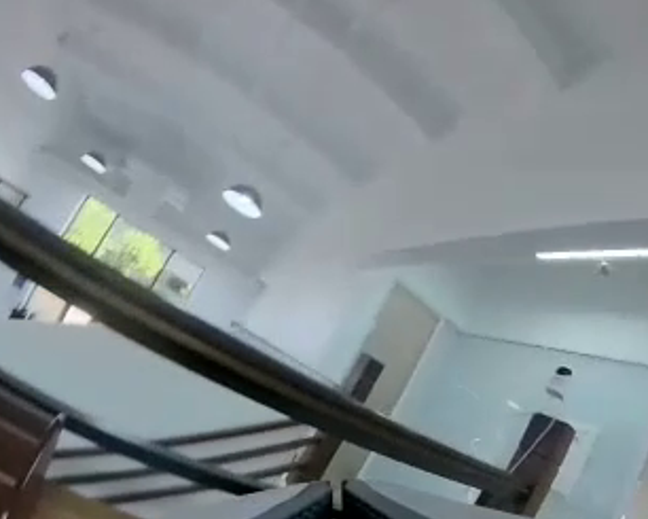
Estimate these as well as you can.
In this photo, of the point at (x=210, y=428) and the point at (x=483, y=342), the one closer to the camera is the point at (x=210, y=428).
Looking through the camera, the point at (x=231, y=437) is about 187 centimeters away.
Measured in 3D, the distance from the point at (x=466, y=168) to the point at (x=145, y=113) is 553 centimeters.
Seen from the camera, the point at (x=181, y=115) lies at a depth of 517 centimeters.
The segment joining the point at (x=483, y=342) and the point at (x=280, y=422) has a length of 279 centimeters.
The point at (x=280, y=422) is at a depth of 203 centimeters.
